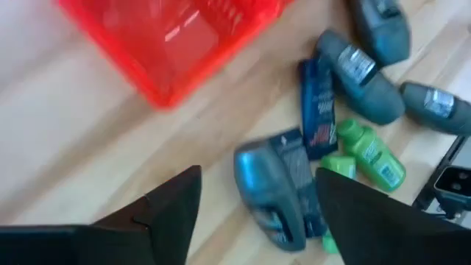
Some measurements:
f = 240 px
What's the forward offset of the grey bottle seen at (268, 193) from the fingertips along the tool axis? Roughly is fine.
approx. 8cm
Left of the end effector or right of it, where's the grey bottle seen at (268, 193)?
right
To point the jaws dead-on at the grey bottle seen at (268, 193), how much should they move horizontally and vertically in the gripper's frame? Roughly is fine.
2cm right, 6cm down
